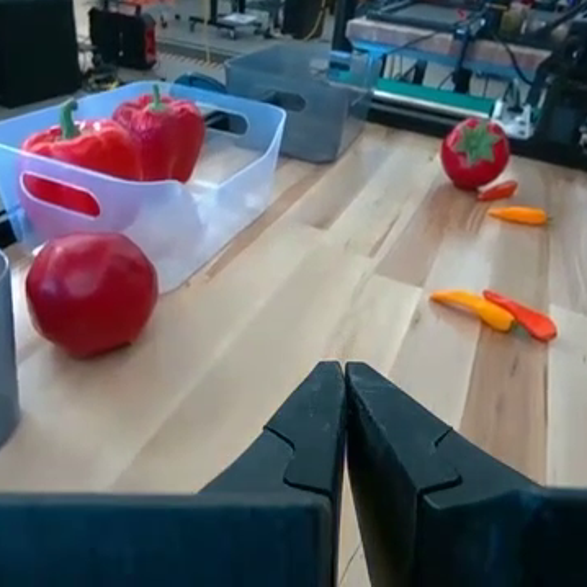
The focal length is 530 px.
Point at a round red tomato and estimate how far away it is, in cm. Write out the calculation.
Position in the image: (476, 146)
Edges: (459, 122), (489, 182)
Apparent size = sqrt((489 - 459)^2 + (182 - 122)^2) = 67 px
Actual size: about 6.6 cm
Distance from the camera = focal length * actual size / apparent size = 530 * 6.6 / 67 = 52.2 cm
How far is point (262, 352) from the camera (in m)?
0.303
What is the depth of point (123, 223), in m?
0.295
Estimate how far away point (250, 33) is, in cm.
516.7
